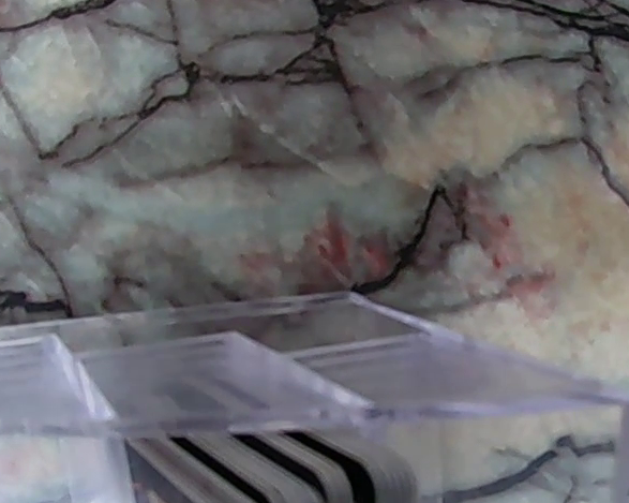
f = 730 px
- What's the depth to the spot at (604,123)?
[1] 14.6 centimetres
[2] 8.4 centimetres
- [1] 14.6 centimetres
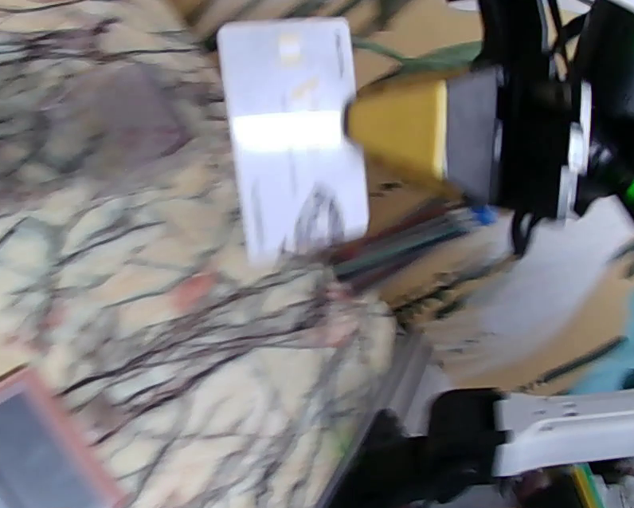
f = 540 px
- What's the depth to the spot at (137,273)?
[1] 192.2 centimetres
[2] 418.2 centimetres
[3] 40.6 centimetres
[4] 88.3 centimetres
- [3] 40.6 centimetres
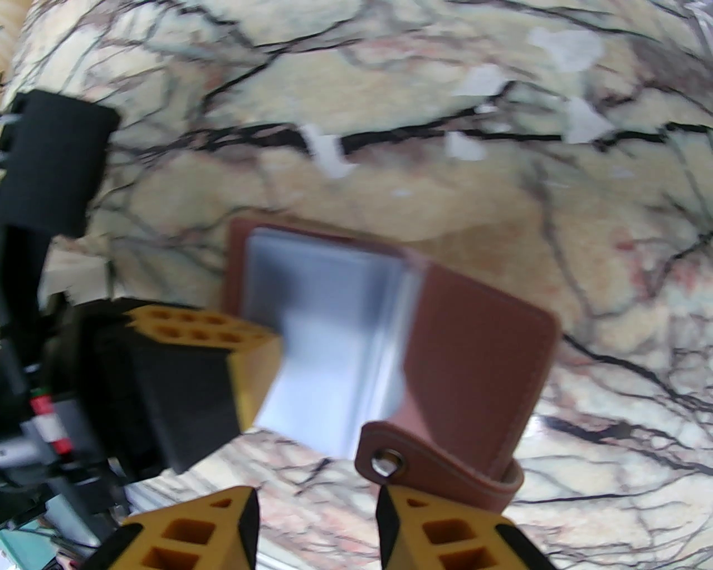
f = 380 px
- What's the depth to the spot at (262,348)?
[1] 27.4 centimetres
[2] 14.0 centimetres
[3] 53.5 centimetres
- [2] 14.0 centimetres
